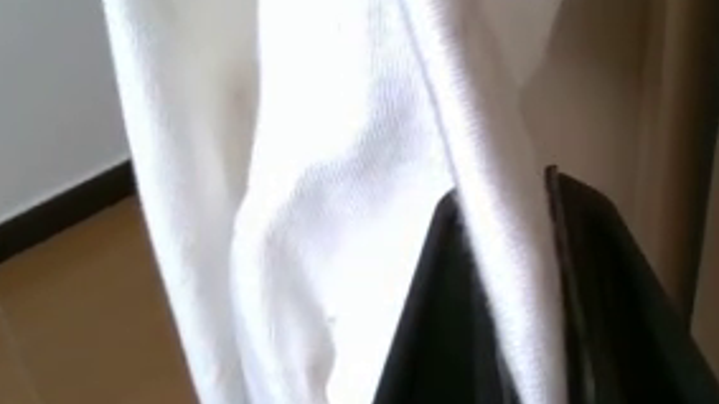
What is the depth value of the spot at pixel <669, 100>? Tell me briefly.
About 77 cm.
Figure out whether the spot at pixel <666, 128> or the spot at pixel <29, 47> is nearer the camera. Answer in a sentence.
Pretty sure it's the spot at pixel <666, 128>.
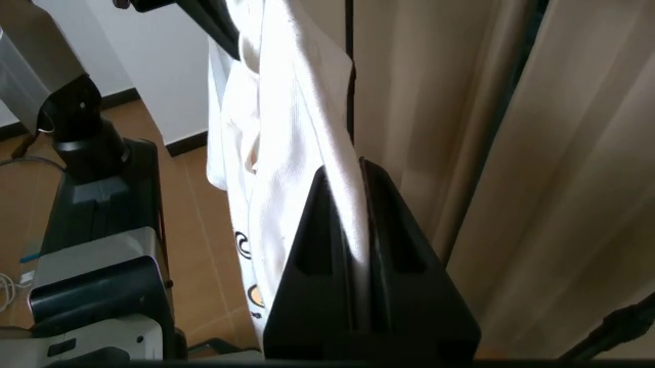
What is the depth value of the spot at pixel <588, 322>? Tell me briefly.
About 75 cm.
Figure out whether the spot at pixel <32, 21> or the spot at pixel <571, 333> is nearer the camera. Answer in a sentence.
Pretty sure it's the spot at pixel <32, 21>.
